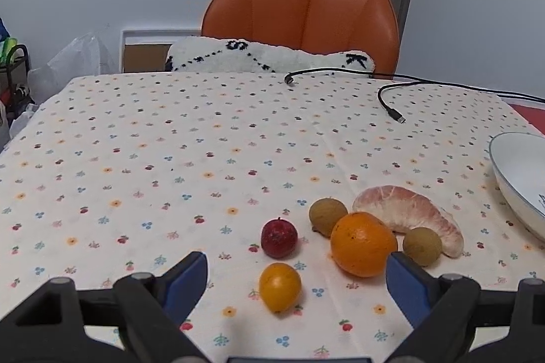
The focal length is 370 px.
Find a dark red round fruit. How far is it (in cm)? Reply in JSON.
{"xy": [279, 237], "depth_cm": 23.0}
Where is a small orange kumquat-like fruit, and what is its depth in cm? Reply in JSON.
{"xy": [280, 287], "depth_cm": 19.5}
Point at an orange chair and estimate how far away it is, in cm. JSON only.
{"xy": [303, 22], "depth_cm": 89.2}
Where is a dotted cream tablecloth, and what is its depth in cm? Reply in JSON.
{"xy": [183, 156], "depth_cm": 32.0}
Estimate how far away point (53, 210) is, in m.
0.235
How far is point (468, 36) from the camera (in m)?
1.311
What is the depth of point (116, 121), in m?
0.357
